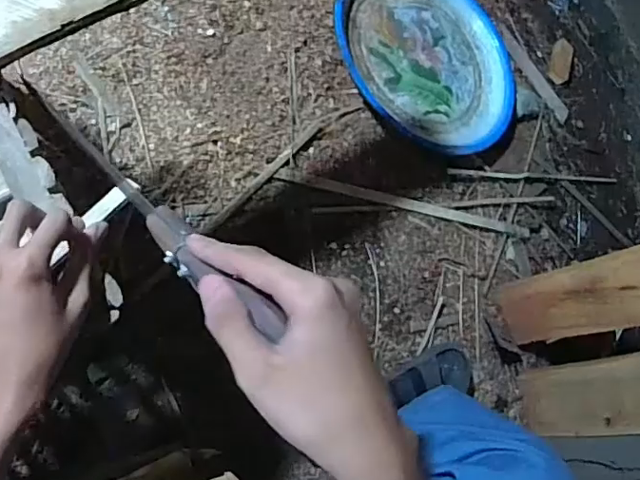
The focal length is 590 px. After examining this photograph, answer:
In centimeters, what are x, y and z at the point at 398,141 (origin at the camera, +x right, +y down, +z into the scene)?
(13.6, -16.0, 98.0)

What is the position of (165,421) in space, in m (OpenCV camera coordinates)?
(-0.207, 0.263, 0.793)

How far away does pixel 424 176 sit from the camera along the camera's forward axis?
99.4 cm

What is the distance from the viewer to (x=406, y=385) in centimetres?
80.2

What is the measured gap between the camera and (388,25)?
1.023 m

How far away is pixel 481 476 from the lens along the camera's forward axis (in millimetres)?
426

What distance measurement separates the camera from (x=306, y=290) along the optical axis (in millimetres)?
284

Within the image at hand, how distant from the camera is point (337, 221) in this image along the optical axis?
0.925 m

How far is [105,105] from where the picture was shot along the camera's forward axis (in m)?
0.814

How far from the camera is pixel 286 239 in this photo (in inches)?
35.04

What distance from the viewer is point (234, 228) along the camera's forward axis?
2.827ft

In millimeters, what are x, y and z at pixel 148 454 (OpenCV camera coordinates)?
(-227, 311, 778)
